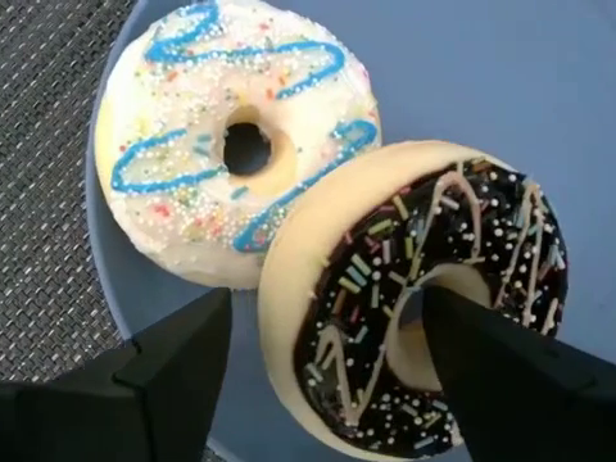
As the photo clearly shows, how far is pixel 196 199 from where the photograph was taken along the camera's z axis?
0.106 m

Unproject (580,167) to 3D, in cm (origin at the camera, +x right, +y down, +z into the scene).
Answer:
(9.0, -2.1, 14.0)

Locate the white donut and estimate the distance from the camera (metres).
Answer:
[239,141], 0.123 metres

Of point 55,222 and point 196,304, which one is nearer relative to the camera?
point 196,304

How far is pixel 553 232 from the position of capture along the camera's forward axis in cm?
9.8

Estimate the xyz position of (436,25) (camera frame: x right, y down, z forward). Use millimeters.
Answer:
(45, -72, 146)

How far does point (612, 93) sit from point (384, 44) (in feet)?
0.253

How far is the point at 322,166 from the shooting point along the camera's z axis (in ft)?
0.366

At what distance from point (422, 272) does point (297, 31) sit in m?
0.074

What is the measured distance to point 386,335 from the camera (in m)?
0.088

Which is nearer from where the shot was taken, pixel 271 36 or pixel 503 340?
pixel 503 340

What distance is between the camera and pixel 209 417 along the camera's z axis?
8.7 centimetres

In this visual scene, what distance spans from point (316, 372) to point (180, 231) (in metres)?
0.049

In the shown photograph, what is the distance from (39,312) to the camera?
0.475ft

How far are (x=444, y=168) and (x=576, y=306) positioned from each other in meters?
0.082

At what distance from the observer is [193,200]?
105 millimetres

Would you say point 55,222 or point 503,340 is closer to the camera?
point 503,340

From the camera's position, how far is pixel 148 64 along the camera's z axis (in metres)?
0.103
